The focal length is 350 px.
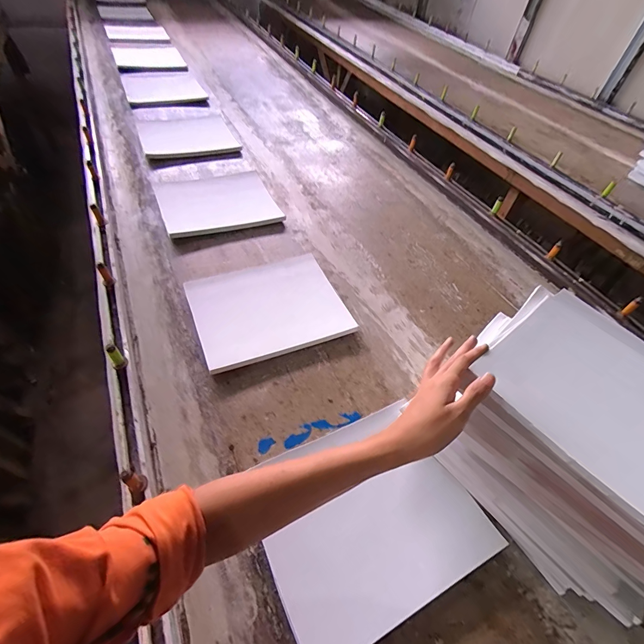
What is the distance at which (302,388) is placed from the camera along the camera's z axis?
22.52 inches

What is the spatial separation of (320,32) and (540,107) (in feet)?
4.22

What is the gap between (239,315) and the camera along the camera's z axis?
639 mm

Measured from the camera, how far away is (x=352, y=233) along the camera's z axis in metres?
0.87

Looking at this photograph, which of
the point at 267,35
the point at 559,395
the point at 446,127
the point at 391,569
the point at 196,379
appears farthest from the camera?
the point at 267,35

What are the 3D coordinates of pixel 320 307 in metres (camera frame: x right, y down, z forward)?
(-0.003, -0.028, 0.675)

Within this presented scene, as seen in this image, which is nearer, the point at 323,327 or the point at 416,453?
the point at 416,453

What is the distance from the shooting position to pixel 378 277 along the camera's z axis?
0.76 metres

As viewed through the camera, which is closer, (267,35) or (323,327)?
(323,327)

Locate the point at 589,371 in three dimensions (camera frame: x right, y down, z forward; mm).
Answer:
(286, 53, 376)

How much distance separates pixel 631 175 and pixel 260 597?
61.69 inches

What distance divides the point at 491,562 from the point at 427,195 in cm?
88.6

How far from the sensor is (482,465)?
0.43 m

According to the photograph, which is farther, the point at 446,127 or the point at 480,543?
the point at 446,127

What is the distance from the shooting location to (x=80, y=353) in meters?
1.65

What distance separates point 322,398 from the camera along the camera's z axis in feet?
1.85

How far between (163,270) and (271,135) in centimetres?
73.3

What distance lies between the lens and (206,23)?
2.22 metres

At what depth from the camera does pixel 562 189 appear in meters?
1.09

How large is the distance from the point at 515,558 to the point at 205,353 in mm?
524

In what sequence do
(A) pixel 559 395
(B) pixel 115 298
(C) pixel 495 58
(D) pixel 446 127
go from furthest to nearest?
(C) pixel 495 58, (D) pixel 446 127, (B) pixel 115 298, (A) pixel 559 395

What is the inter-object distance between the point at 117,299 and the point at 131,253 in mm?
174

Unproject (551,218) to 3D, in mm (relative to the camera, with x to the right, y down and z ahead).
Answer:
(1011, -454, 1552)
